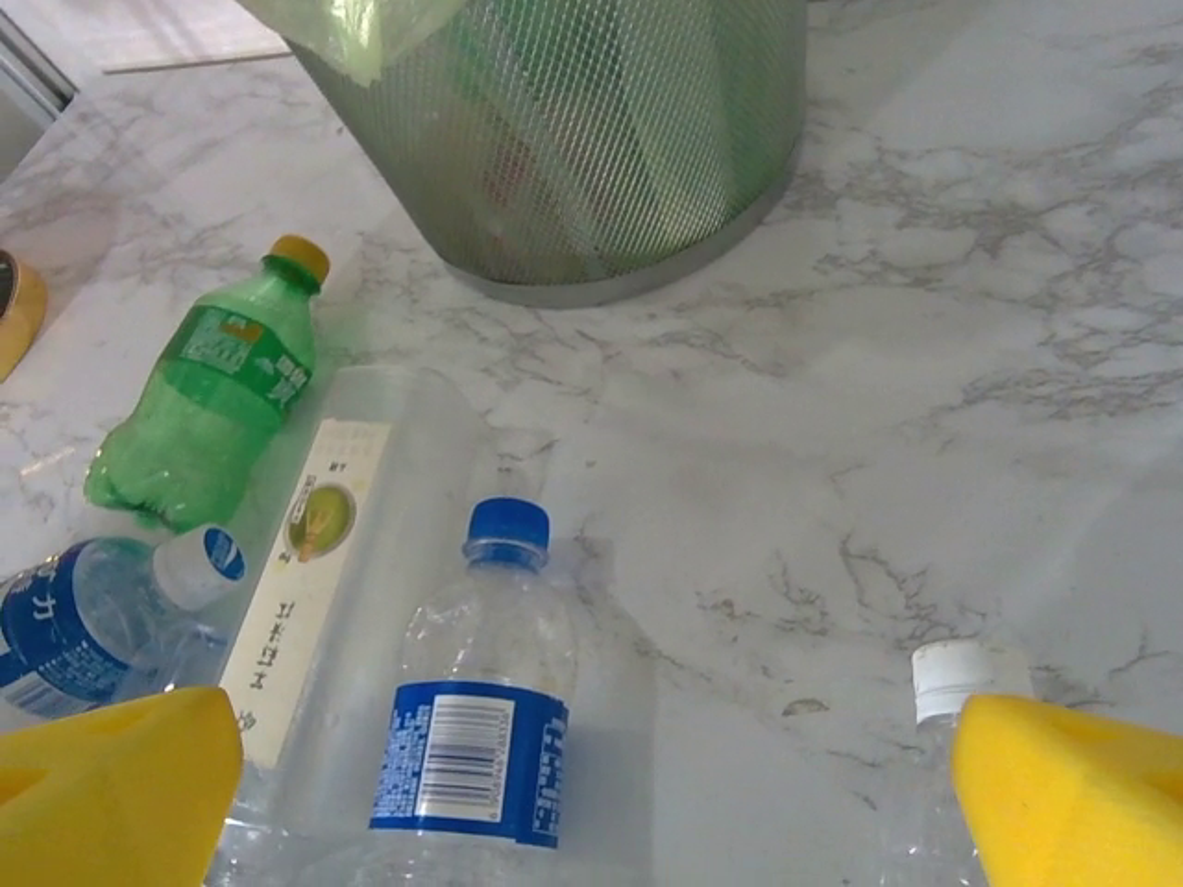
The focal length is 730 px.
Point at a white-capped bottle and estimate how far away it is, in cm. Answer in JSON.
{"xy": [84, 614], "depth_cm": 27.1}
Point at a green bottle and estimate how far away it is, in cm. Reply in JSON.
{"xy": [231, 370], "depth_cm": 32.9}
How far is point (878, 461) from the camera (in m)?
0.28
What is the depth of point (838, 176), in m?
0.35
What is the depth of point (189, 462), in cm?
31.7
